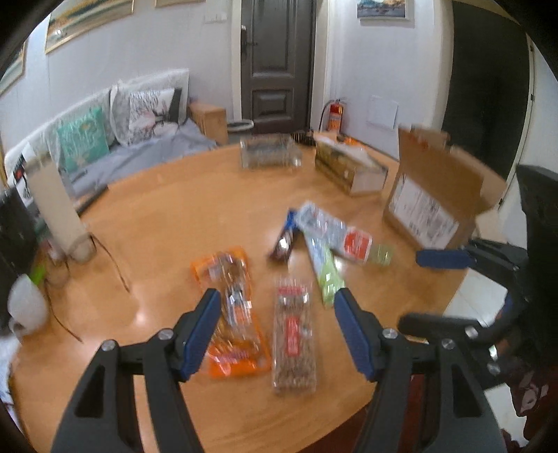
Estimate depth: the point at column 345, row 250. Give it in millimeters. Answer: The point at column 345, row 250 sits 291 mm from the camera.
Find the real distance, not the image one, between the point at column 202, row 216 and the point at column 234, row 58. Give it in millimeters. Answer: The actual distance between the point at column 202, row 216 and the point at column 234, row 58 is close to 1684 mm.
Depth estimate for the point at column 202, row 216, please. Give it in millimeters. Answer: From where the picture was taken, the point at column 202, row 216 is about 355 mm away.
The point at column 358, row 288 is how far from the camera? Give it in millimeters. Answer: The estimated depth of the point at column 358, row 288 from the camera is 252 mm.
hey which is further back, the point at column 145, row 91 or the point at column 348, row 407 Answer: Comparing how far the point at column 145, row 91 and the point at column 348, row 407 are from the camera, the farther is the point at column 145, row 91.
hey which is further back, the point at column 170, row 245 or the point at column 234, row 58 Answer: Of the pair the point at column 170, row 245 and the point at column 234, row 58, the one farther out is the point at column 234, row 58.
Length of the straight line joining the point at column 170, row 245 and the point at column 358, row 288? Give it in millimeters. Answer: The estimated distance from the point at column 358, row 288 to the point at column 170, row 245 is 277 mm.
